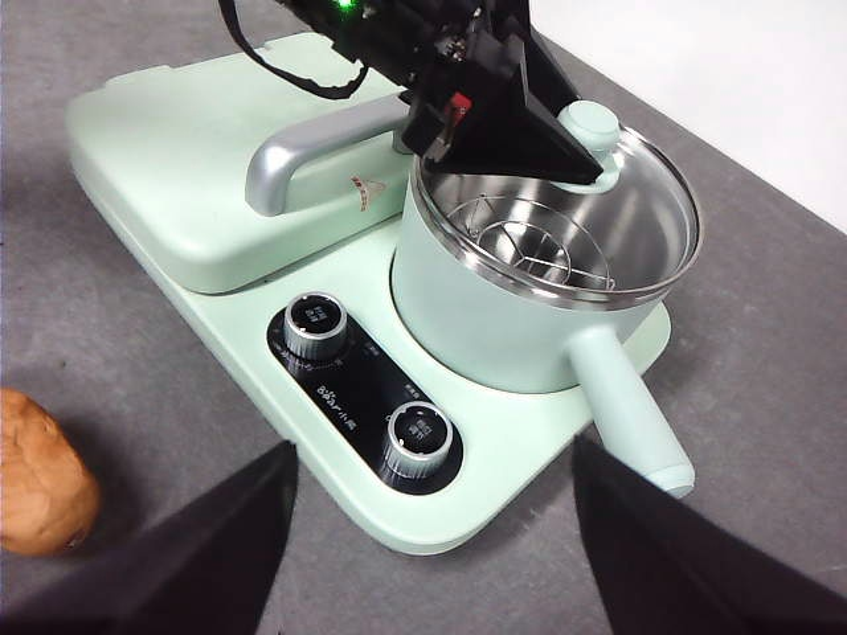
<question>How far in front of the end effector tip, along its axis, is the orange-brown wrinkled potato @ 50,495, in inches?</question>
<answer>The orange-brown wrinkled potato @ 50,495: 4.6 inches.</answer>
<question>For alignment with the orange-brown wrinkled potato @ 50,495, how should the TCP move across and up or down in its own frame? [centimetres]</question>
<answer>The alignment correction needed for the orange-brown wrinkled potato @ 50,495 in the tool frame is 17.2 centimetres left and 9.9 centimetres down.</answer>
